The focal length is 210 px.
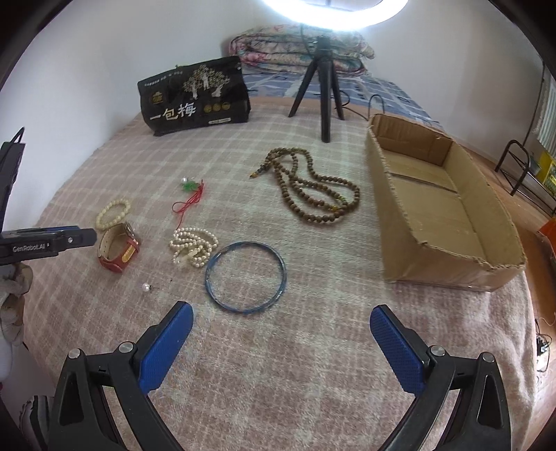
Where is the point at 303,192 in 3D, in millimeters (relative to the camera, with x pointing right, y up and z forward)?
(28, 58, 245)

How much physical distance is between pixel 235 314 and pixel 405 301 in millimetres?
147

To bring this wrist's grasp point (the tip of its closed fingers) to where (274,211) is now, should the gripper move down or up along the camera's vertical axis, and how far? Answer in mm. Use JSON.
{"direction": "up", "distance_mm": 68}

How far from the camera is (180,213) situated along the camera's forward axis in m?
0.23

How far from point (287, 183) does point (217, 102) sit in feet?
0.85

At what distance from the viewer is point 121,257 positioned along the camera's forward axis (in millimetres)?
179

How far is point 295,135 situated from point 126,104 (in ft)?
1.89

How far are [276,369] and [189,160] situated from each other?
310 mm

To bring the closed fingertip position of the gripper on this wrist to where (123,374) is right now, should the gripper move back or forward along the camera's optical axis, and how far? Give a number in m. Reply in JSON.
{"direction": "back", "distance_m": 0.083}

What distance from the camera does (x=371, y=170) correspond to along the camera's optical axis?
249 mm

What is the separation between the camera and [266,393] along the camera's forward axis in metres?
0.12

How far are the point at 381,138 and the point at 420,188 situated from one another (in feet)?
0.36

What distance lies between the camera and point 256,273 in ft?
0.60

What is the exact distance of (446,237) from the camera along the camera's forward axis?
7.61 inches

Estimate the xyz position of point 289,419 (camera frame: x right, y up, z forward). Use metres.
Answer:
(0.007, -0.127, 0.112)

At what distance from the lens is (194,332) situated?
5.94 inches

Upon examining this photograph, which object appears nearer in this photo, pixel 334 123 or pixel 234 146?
pixel 234 146

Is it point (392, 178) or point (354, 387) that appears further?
point (392, 178)

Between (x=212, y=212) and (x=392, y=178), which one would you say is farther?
(x=392, y=178)

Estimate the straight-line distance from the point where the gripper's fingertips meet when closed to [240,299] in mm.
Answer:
53

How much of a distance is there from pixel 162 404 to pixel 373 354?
17.2cm

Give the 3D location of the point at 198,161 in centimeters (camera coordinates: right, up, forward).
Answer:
(-12.4, 12.3, 29.6)

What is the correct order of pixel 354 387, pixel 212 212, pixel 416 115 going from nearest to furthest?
pixel 354 387 < pixel 212 212 < pixel 416 115

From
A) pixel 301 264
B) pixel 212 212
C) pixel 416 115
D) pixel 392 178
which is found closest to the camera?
pixel 301 264

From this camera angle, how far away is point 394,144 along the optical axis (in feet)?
0.96

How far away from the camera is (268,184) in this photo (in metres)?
0.26

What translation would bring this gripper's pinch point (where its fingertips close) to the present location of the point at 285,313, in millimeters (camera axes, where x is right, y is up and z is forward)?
(4, -20, 33)
